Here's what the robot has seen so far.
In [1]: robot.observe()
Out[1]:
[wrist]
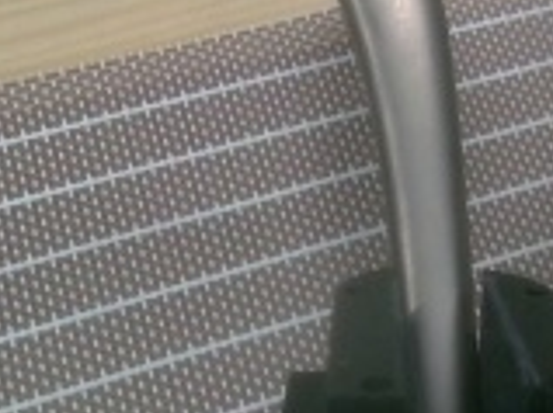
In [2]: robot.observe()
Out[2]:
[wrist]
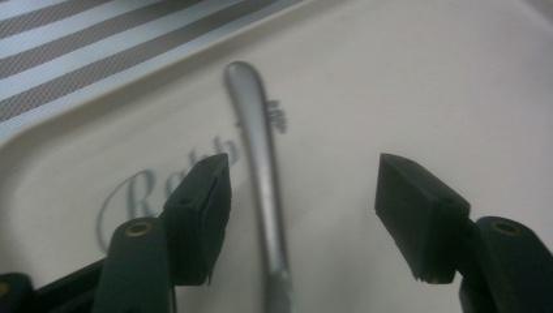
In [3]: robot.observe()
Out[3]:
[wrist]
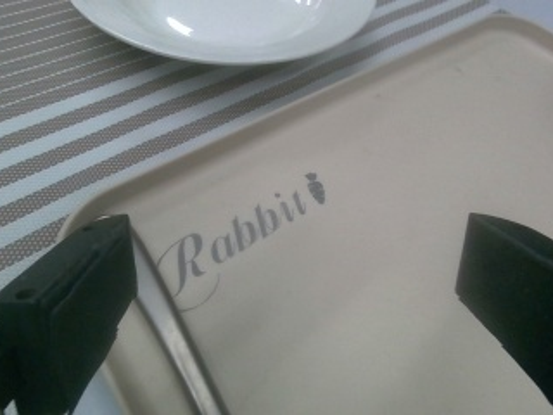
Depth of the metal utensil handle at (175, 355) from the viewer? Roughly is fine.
Maybe 14 cm.

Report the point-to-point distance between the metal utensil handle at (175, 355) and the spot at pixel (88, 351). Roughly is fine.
Close to 8 cm.

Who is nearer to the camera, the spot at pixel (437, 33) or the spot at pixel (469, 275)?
The spot at pixel (469, 275) sits closer.

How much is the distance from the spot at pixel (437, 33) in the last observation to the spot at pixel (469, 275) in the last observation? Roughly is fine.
roughly 28 cm

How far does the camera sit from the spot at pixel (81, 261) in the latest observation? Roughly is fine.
Maybe 7 cm.

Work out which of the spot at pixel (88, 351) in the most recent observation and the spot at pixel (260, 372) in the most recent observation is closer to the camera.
Going with the spot at pixel (88, 351) in the most recent observation.

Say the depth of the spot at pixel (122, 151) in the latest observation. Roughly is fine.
Somewhere near 20 cm.

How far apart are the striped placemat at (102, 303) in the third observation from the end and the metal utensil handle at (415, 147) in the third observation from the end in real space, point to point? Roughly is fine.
About 7 cm.

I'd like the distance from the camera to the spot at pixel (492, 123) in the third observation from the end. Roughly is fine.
The camera is 15 cm from the spot at pixel (492, 123) in the third observation from the end.

